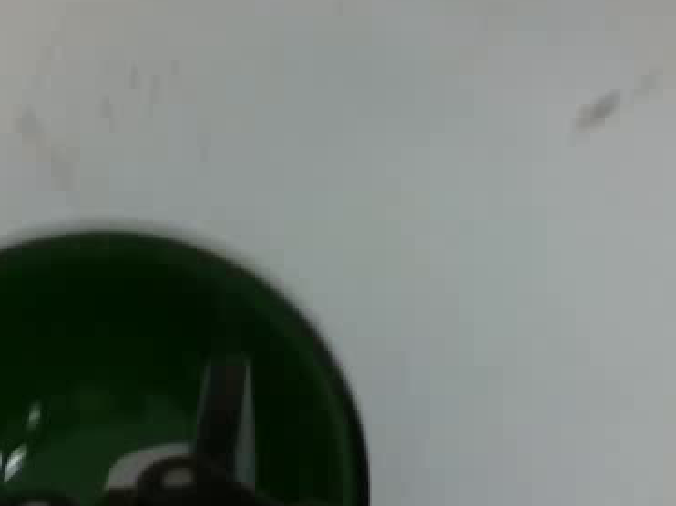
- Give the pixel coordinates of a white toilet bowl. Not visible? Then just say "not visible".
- not visible
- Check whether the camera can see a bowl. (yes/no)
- Yes
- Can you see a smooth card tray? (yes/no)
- No
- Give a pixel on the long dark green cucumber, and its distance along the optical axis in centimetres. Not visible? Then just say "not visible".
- not visible
